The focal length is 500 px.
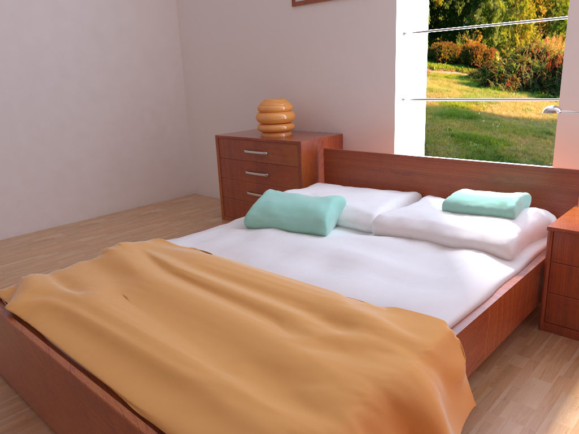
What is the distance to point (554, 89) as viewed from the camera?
167 inches

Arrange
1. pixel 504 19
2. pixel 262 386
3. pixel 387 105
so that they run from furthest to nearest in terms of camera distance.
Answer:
pixel 504 19
pixel 387 105
pixel 262 386

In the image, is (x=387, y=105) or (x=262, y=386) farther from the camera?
(x=387, y=105)

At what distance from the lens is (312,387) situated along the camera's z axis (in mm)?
1118

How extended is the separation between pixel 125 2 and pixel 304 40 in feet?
4.97

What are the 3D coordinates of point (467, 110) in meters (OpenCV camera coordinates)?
(1.67, -1.00, 4.69)

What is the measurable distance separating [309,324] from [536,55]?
390cm

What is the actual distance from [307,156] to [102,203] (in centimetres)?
183

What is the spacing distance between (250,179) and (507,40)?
2.69m

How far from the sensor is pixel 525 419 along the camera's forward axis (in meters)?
1.48

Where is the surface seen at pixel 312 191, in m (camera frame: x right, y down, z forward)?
(0.12, -0.14, 2.72)

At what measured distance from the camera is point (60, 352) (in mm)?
1414

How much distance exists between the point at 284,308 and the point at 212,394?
42cm

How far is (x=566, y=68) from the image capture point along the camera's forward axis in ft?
7.61

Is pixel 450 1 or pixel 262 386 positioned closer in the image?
pixel 262 386

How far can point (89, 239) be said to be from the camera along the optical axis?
336 cm

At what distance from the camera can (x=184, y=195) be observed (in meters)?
4.50

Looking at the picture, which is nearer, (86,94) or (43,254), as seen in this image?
(43,254)

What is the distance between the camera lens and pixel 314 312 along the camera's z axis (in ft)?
4.80

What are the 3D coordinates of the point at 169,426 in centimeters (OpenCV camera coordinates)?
(-25, 44, 106)

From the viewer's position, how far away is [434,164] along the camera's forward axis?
261cm

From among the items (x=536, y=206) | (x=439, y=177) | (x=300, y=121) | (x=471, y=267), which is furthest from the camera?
(x=300, y=121)

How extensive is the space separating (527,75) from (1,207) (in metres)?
4.28
